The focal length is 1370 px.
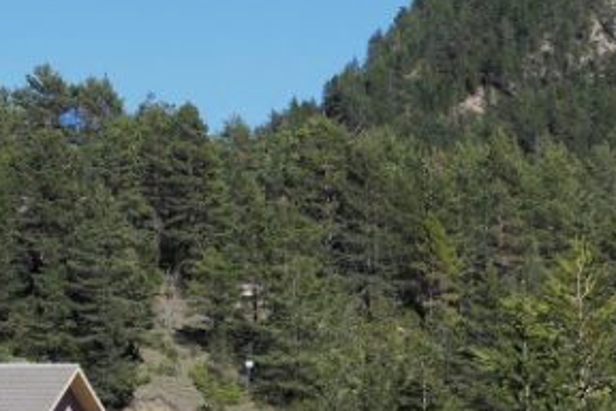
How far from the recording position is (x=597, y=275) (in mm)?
26924

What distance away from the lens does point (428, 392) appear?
2674 inches

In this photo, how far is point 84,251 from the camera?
76.2 metres

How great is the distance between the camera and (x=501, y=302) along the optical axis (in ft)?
89.9

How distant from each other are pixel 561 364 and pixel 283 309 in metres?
52.2

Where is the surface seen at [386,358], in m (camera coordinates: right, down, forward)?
(3.91, 7.68, 68.39)

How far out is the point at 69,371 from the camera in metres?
53.6

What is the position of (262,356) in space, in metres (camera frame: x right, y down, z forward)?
(-2.64, 8.67, 78.66)

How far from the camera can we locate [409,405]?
67944 mm

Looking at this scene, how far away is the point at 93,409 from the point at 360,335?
79.6 ft

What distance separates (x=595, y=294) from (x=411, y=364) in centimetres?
4157

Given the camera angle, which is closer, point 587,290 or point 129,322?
point 587,290

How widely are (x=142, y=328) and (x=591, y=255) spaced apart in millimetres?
52128

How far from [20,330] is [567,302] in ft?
177

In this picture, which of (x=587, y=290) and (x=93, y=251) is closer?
(x=587, y=290)

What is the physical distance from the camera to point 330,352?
243ft

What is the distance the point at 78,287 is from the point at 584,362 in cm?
5255

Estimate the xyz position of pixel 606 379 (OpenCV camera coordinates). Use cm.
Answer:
(569, 332, 2573)

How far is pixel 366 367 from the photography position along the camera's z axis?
67807 millimetres

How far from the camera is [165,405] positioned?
77348 millimetres
